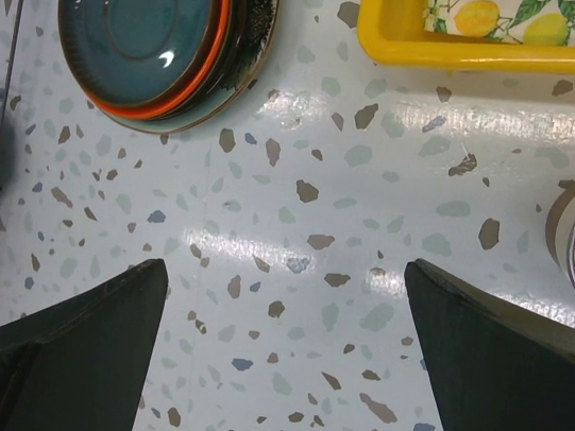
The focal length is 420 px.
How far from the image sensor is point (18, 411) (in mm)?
69

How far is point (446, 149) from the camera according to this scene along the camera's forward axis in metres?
0.275

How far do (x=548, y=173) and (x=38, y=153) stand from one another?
1.438 ft

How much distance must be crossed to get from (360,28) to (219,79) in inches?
4.50

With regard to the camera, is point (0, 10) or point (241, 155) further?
point (0, 10)

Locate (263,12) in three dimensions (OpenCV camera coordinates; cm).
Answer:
(-1.7, -14.3, 29.2)

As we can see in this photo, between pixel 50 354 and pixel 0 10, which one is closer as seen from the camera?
pixel 50 354

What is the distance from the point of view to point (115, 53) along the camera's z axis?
0.312m

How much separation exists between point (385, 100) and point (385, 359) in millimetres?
186

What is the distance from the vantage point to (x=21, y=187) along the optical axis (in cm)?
42.6

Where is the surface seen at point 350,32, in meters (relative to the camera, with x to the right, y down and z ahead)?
(0.044, -0.127, 0.289)

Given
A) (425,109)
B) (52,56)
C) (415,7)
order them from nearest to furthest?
(415,7) < (425,109) < (52,56)

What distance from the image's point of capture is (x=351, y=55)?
29.1 centimetres

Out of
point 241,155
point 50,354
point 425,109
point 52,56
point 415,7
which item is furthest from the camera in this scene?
point 52,56

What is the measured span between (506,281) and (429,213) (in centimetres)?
6.5

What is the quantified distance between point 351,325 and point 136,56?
25.4 centimetres

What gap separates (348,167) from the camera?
0.300 meters

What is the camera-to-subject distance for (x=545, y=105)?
252 mm

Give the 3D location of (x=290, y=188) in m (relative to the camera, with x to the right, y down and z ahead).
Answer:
(0.002, -0.020, 0.318)

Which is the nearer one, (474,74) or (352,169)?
(474,74)

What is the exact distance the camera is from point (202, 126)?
13.39 inches

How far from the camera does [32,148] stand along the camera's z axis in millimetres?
414

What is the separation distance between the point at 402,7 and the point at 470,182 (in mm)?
116
